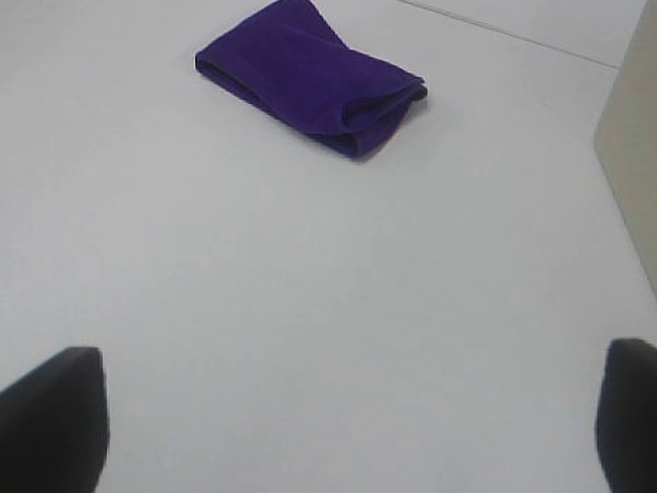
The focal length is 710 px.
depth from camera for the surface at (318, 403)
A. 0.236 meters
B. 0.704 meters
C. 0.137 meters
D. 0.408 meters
D
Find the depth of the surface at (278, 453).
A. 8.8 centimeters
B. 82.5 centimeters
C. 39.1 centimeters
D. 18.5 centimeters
C
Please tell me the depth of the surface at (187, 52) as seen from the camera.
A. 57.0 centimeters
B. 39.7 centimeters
A
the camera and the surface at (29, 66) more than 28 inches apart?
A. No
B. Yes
A
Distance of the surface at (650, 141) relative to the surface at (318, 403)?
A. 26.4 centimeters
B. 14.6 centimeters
A
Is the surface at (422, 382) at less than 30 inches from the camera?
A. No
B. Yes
B
